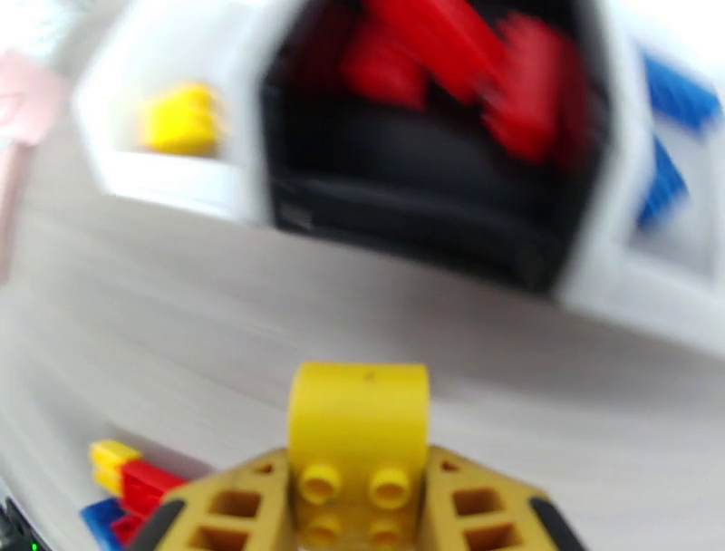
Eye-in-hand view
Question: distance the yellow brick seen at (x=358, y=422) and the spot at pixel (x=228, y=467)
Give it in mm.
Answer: Around 144 mm

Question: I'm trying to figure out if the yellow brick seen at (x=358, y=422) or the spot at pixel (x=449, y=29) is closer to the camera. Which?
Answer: The yellow brick seen at (x=358, y=422)

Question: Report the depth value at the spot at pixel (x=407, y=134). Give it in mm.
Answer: Around 176 mm

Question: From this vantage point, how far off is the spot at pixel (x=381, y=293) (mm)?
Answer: Around 171 mm

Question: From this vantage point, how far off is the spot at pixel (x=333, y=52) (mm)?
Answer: Around 140 mm

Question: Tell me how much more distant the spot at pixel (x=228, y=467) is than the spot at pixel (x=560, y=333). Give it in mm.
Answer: Around 28 mm

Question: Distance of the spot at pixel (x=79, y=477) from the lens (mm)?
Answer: Around 206 mm

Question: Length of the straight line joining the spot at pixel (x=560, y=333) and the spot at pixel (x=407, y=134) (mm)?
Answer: Around 119 mm

